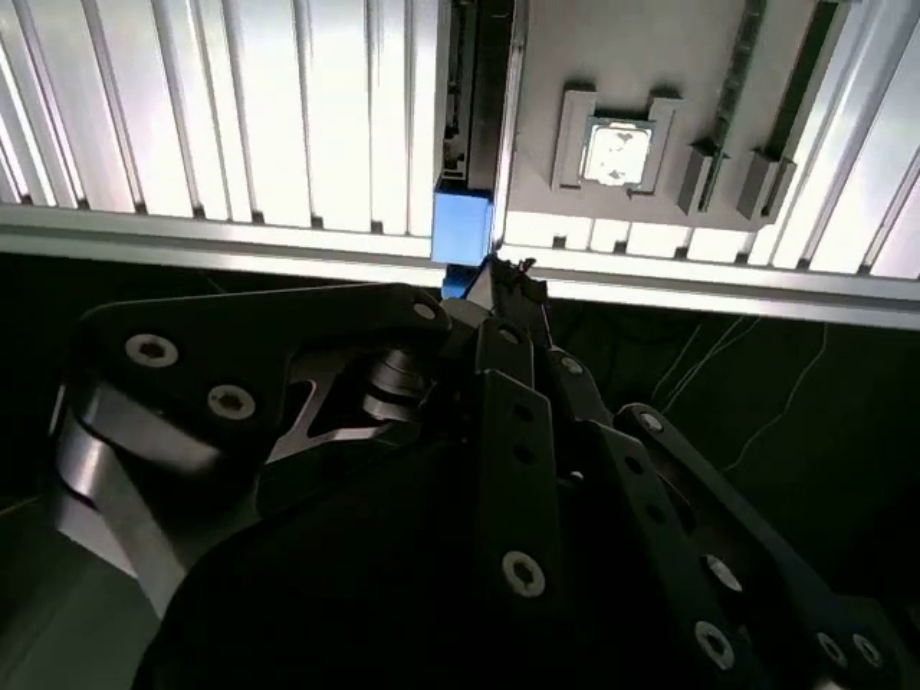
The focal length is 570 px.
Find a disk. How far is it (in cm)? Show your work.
Position in the image: (465, 227)
Edges: (459, 265), (465, 189)
Size in the image = sqrt((465 - 459)^2 + (265 - 189)^2) = 76 px
True size: about 2.7 cm
Distance from the camera = focal length * true size / size in the image = 570 * 2.7 / 76 = 20.2 cm
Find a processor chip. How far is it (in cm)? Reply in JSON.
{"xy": [617, 151], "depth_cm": 31.5}
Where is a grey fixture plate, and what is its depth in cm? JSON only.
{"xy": [604, 58], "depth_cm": 30.0}
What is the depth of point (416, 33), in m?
0.307
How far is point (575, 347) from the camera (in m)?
1.365
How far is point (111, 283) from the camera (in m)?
1.356
